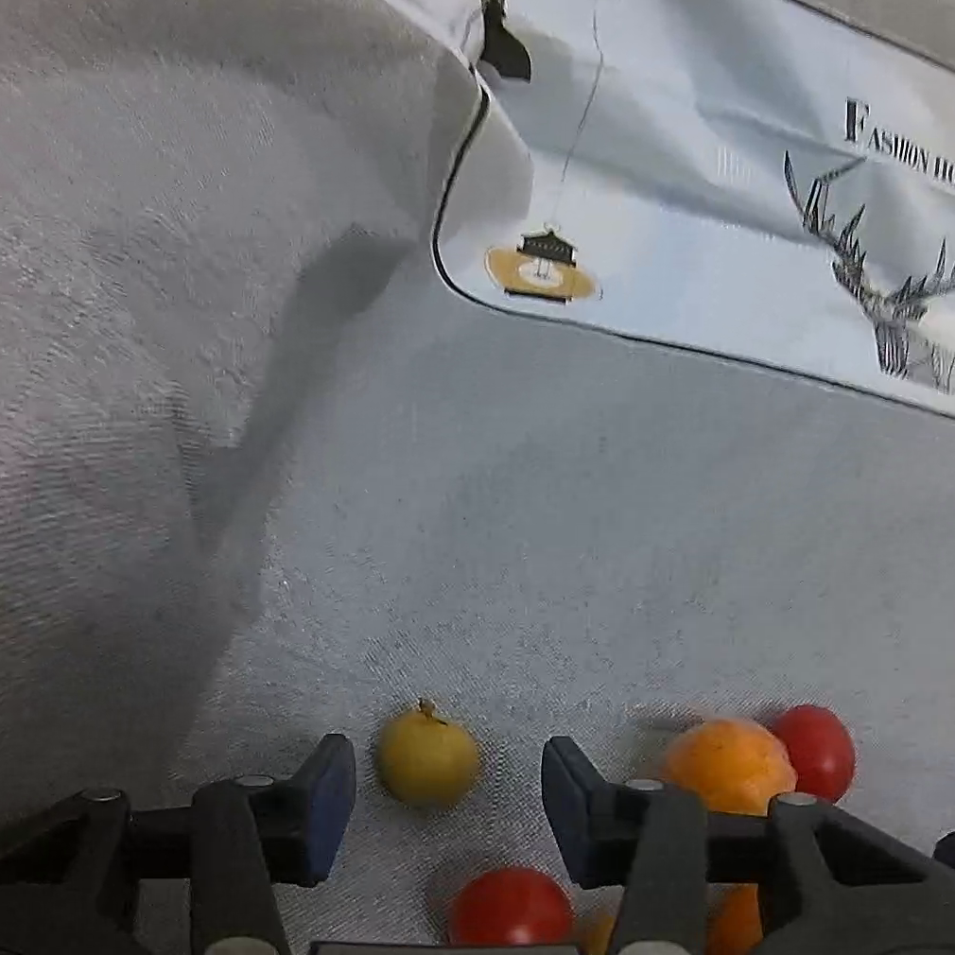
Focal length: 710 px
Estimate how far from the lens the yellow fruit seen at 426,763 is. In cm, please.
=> I'd say 18.7 centimeters.
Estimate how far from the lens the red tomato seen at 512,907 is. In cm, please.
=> I'd say 16.0 centimeters.
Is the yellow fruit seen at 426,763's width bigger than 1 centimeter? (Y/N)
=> Y.
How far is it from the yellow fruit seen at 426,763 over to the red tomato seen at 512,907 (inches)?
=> Around 1.8 inches, point to point.
